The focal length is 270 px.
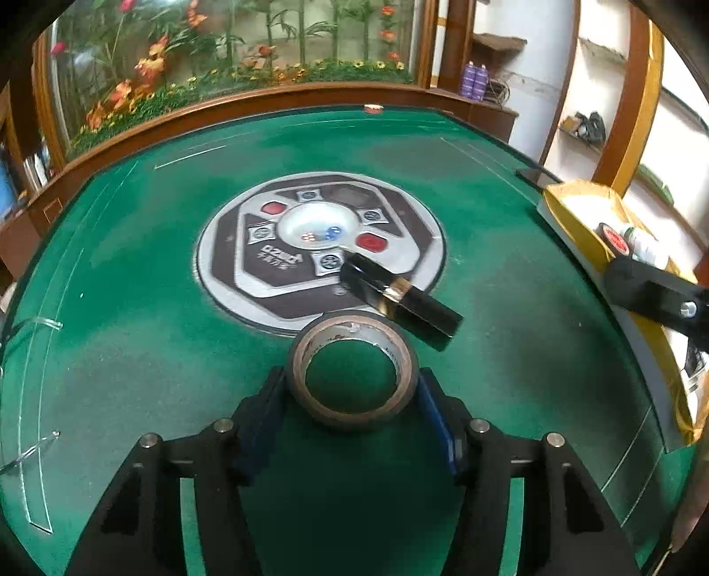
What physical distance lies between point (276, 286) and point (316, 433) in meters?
0.089

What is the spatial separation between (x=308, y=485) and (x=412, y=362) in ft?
0.230

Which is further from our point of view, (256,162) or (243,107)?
(243,107)

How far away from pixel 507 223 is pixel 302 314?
208 millimetres

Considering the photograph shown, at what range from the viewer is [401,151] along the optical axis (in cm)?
31.5

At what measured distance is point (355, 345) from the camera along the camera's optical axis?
13.8 centimetres

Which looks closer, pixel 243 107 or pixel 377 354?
pixel 377 354

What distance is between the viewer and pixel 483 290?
16.8 centimetres

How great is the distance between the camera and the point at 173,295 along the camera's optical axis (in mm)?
152

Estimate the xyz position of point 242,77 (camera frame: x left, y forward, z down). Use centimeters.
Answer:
(44.8, 77.3, -90.6)

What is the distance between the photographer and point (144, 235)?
7.57 inches

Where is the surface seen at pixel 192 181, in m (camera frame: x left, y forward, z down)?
(0.183, 0.254, -0.135)

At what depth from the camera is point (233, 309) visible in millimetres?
148

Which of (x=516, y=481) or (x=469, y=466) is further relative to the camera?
(x=516, y=481)

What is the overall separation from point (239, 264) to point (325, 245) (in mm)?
60

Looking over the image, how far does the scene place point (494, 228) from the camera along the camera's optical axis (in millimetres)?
217

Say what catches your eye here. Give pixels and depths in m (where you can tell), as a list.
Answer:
- brown tape roll [354,418]: 0.097 m
- tray [572,221]: 0.181 m
- gold band [400,286]
- wooden rail [266,101]: 0.839 m

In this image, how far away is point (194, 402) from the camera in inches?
4.43
